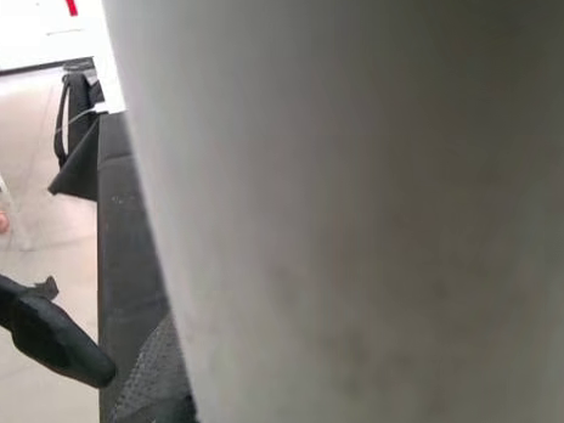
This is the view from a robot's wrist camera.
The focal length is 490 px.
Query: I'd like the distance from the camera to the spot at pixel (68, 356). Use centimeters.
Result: 24.0 centimeters
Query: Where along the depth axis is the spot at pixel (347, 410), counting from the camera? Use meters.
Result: 0.057 meters
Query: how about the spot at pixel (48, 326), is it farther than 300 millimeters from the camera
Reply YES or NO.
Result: NO
